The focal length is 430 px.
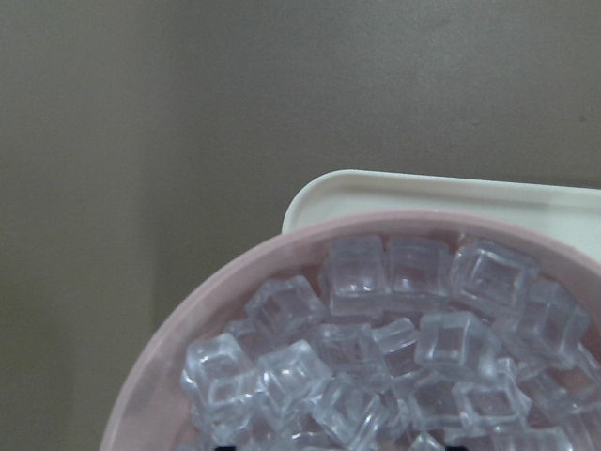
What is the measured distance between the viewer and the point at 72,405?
246mm

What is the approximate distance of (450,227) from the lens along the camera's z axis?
149 millimetres

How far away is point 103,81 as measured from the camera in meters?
0.254

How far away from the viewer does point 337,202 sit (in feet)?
0.769

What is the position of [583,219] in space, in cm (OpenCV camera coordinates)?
(14.6, -0.2, 22.4)

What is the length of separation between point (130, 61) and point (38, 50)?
0.192 ft

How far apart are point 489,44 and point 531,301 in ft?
0.496

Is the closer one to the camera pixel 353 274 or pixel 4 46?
pixel 353 274

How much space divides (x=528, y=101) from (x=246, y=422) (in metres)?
0.211

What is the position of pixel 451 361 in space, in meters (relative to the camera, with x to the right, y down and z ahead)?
(0.056, 0.052, 0.163)

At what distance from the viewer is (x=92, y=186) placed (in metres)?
0.251

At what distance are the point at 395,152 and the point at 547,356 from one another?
0.124 metres

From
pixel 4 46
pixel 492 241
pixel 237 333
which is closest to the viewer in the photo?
pixel 492 241

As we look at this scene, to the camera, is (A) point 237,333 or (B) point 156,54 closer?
(A) point 237,333

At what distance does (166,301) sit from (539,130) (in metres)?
0.223

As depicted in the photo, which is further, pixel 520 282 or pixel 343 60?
pixel 343 60

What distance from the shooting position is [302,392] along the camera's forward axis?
0.168 m

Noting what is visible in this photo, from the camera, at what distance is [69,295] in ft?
0.818

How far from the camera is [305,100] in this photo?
0.242m

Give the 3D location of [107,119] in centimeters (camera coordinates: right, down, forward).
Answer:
(-11.3, -6.1, 25.3)

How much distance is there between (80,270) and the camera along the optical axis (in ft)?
0.819

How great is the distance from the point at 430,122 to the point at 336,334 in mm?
129

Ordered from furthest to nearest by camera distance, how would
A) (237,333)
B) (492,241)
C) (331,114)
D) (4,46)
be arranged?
(4,46) > (331,114) > (237,333) > (492,241)
